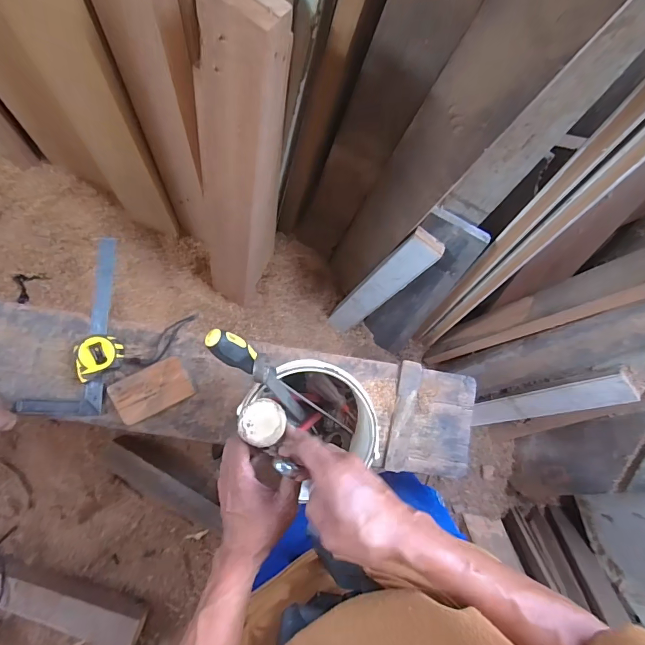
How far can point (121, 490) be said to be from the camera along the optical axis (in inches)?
50.23

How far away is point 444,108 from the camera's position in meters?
0.565

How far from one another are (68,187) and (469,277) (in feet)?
3.079

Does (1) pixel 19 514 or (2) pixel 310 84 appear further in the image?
(1) pixel 19 514

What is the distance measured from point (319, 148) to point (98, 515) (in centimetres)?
127.1

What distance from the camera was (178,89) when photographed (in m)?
0.683

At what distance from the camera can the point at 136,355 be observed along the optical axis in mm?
692

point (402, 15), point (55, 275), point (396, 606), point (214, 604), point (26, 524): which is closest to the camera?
point (396, 606)

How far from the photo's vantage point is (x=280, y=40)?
0.488 m

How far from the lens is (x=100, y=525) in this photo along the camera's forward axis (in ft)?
4.118

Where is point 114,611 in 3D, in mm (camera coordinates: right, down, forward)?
(-611, 855, 1165)

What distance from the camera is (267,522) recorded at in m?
0.418

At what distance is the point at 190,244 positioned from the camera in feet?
3.723

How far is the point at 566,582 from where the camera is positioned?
1.031m

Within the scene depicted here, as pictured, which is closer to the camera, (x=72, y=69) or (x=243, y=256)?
(x=72, y=69)

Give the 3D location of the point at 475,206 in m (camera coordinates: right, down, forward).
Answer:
(0.287, -0.215, 0.746)

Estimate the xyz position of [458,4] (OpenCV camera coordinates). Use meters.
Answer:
(0.158, -0.367, 0.475)

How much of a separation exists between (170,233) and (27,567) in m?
1.061

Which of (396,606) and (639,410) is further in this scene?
(639,410)

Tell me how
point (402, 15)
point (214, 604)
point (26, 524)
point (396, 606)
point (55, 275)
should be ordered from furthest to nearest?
point (26, 524) > point (55, 275) > point (402, 15) > point (214, 604) > point (396, 606)

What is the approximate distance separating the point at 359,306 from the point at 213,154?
53.2 cm

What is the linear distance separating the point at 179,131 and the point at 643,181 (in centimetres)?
82.1

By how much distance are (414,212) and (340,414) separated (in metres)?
0.399
